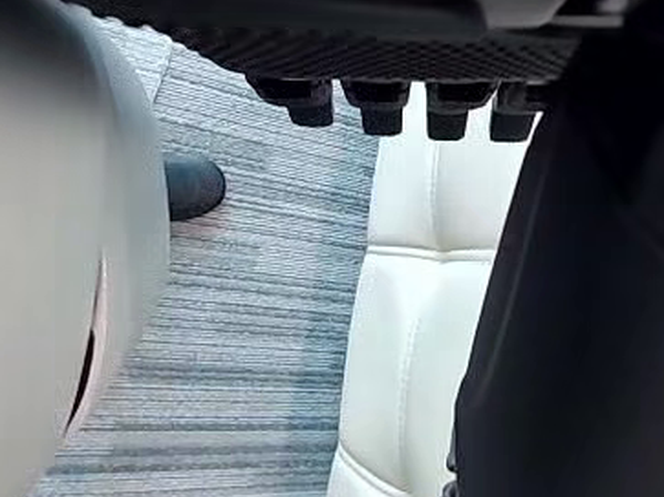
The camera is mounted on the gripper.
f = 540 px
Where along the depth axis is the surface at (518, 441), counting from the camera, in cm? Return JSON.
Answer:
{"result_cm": 5.9}
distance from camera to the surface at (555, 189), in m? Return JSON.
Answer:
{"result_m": 0.053}
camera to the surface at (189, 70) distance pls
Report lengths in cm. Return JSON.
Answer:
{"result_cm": 57.0}
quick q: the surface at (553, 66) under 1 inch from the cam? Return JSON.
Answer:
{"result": false}
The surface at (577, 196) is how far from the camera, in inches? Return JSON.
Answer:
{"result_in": 2.0}
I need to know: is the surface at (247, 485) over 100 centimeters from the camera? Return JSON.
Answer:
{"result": false}
